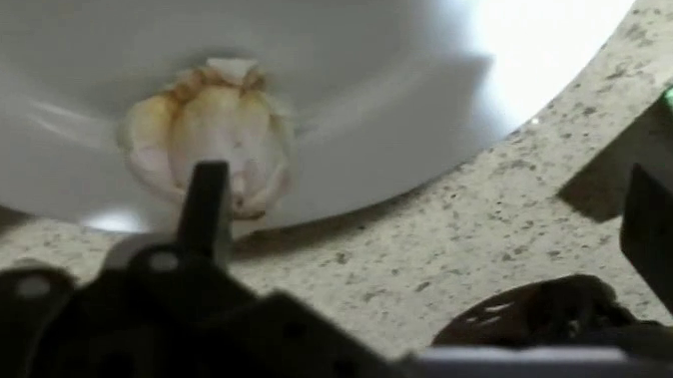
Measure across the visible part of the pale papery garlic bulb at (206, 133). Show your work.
Actual size ~ 4.8 cm
Edges: (171, 82), (263, 216)
Size in the image = sqrt((263 - 171)**2 + (216 - 82)**2) = 163 px
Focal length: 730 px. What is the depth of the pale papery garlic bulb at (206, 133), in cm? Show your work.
Depth = focal length * actual size / size in the image = 730 * 4.8 / 163 = 21.5 cm
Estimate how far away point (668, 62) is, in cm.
25.0
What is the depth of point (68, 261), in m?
0.298
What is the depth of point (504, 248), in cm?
33.5
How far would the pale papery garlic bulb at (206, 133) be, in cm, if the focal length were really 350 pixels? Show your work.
Depth = focal length * actual size / size in the image = 350 * 4.8 / 163 = 10.3 cm
